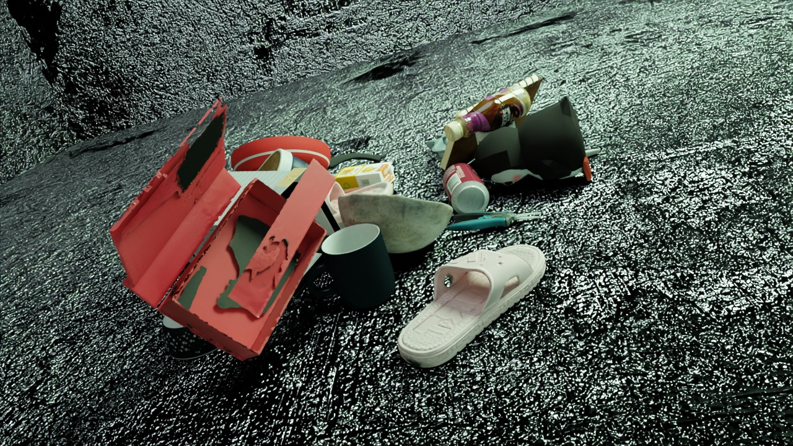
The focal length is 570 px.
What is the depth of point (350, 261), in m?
0.75
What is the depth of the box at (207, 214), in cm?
70.1
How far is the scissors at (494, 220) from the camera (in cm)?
89.8
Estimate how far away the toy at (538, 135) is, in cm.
97.2
